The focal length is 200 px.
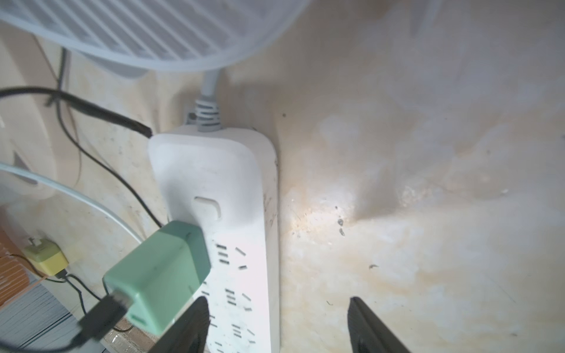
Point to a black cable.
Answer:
(101,110)

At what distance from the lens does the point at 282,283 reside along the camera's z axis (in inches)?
6.55

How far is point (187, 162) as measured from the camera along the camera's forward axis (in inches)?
4.05

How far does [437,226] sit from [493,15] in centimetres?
8.3

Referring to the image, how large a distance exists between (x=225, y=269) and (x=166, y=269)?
0.130ft

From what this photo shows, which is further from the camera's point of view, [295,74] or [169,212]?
[169,212]

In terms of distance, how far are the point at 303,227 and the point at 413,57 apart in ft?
0.326

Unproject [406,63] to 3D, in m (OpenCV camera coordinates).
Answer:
(0.051, -0.045, 0.079)

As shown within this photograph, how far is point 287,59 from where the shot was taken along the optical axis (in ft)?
0.303

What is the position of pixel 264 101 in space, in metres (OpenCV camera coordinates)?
(-0.008, -0.041, 0.105)

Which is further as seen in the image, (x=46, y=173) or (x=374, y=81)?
(x=46, y=173)

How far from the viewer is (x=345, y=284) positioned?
142 millimetres

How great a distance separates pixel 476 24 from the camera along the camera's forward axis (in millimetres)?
68

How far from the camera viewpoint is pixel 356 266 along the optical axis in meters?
0.132

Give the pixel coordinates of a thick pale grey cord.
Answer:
[210, 82]

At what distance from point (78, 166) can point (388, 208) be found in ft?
0.858

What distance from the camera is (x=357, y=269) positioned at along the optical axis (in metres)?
0.133

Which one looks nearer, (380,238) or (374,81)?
(374,81)

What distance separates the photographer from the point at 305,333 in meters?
0.186
